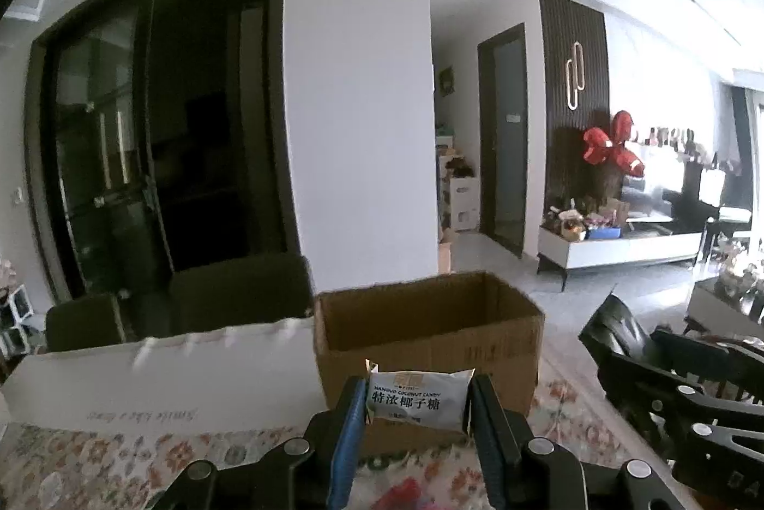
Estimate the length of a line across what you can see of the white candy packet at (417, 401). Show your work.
Actual size: about 2.1 cm
Edges: (415, 424), (422, 371)
Size in pixels = sqrt((422 - 415)^2 + (424 - 371)^2) = 53 px
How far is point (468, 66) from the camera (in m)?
3.004
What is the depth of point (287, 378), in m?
0.486
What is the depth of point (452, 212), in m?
3.548
